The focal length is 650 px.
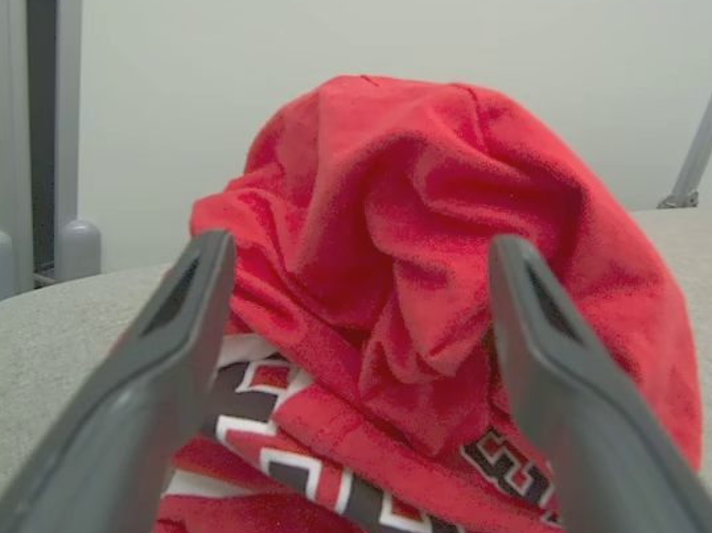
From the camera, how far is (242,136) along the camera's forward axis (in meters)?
0.69

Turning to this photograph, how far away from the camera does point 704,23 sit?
3.354 feet

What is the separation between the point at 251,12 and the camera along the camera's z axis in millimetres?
631

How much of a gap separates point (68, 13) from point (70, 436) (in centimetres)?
57.8

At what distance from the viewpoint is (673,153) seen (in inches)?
46.04

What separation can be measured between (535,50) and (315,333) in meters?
0.79

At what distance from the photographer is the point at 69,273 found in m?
0.67

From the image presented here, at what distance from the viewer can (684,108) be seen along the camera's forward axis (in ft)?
3.65

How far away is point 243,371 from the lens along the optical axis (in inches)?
7.33

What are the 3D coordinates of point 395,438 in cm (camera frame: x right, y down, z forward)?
(1.0, 4.4, 17.0)

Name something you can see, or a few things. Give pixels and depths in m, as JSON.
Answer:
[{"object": "clothing", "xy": [383, 185], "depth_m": 0.147}]

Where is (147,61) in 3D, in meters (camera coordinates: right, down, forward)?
(-0.200, -0.196, 0.604)

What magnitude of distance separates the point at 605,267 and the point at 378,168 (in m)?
0.05

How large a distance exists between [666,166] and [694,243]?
73.8 cm

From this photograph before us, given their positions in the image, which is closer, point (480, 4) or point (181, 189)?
point (181, 189)

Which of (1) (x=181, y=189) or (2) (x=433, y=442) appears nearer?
(2) (x=433, y=442)

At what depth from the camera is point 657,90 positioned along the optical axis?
3.427 feet
